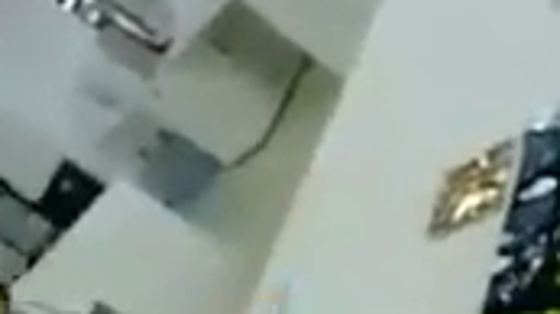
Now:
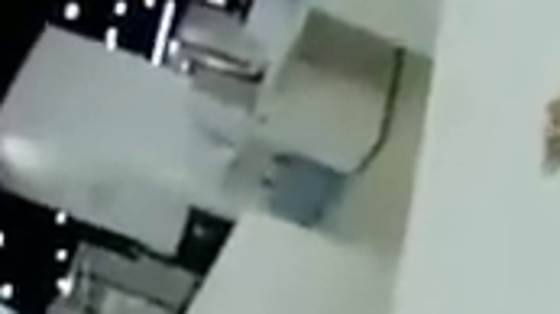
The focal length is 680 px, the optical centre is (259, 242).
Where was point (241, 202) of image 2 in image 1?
[114, 168]
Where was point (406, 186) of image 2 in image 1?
[283, 202]
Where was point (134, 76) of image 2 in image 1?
[42, 16]
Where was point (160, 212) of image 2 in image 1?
[34, 157]
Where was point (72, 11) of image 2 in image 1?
out of view
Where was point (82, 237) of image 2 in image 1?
out of view
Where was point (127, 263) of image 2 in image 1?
out of view
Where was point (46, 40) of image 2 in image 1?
out of view
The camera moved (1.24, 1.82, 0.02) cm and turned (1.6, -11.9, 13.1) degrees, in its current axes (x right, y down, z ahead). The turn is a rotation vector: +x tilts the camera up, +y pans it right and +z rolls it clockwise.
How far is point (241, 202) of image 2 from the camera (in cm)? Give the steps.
In image 1: (114, 168)
Lens distortion: small
Without the rotation = (114, 168) rotated by (-1.6, 11.9, -13.1) degrees = (246, 207)
Disparity in x = 246 - 241 = 5 px, too small to triangulate
Estimated depth ≈ 466.6 cm
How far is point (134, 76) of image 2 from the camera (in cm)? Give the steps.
In image 1: (42, 16)
Lens distortion: too large to triangulate
Estimated depth ≈ 484.3 cm
